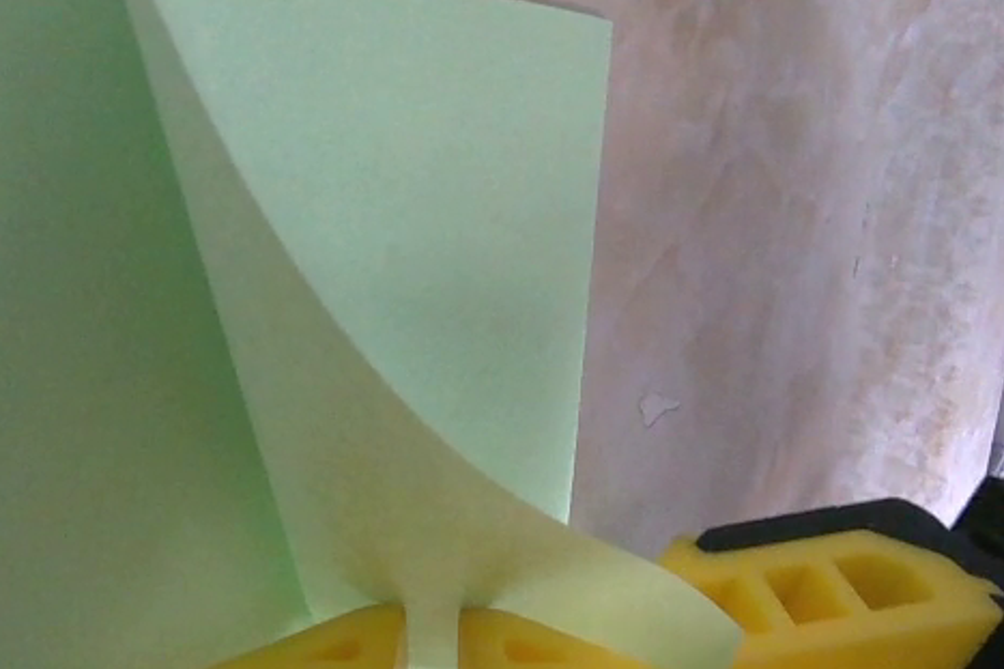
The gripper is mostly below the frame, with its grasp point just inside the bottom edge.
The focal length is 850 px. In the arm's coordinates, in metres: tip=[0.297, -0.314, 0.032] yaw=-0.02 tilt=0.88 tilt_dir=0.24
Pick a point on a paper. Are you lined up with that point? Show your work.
Paper: pixel (381, 134)
Going straight down, the gripper lands at: (428, 646)
Offset right in the image ≈ 0.008 m (measured parallel to the ground, though from here the point appears left of the landing spot)
Offset up in the image ≈ 0.055 m
Image right, in the arm's axes = (cos(yaw), sin(yaw)) = (cos(-0.02), sin(-0.02)) = (1.000, -0.020)
Image up, in the arm's axes = (-sin(yaw), cos(yaw)) = (0.020, 1.000)
Move = offset right × image right + offset up × image up = 0.008 × (1.000, -0.020) + 0.055 × (0.020, 1.000) = (0.009, 0.055) m
Target = tip + move = (0.297, -0.314) + (0.009, 0.055) = (0.306, -0.259) m
Distance to move = √(0.009² + 0.055²) = 0.056 m
Lined up (within 0.02 m)? 0.056 ≥ 0.02, so no
